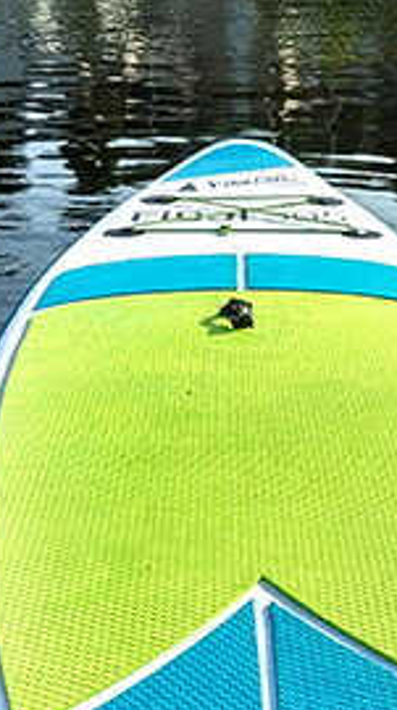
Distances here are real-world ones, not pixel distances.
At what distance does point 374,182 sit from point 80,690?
7.05 meters

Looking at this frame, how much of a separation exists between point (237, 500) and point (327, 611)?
0.54 meters

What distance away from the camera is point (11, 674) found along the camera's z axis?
2797mm

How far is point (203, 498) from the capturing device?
339 centimetres

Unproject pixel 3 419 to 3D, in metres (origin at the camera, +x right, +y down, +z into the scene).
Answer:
(-0.63, 0.21, 3.96)

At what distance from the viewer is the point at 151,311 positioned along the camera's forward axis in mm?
4728

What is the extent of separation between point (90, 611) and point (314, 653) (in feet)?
1.86

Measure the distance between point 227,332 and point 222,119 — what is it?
299 inches

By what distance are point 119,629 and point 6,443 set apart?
1.05 metres

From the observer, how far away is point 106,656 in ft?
9.26

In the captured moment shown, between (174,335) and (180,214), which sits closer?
(174,335)

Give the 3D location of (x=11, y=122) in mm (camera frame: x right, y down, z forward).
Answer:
(-1774, -2224, 11600)

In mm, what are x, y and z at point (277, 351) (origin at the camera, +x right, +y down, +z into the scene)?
(283, -14, 4285)

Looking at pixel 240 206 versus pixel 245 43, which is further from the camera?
pixel 245 43

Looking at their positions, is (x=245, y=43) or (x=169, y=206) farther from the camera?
(x=245, y=43)

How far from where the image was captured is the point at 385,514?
10.8 feet

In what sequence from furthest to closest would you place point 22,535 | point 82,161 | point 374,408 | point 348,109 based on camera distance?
point 348,109 > point 82,161 > point 374,408 > point 22,535

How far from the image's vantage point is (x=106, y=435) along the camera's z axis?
3.78 meters

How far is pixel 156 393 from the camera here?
159 inches

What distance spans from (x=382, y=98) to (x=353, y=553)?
33.5ft

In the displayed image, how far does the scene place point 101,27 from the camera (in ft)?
61.0

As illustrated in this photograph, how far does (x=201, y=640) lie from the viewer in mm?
2839

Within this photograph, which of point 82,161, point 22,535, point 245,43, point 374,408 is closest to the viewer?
point 22,535
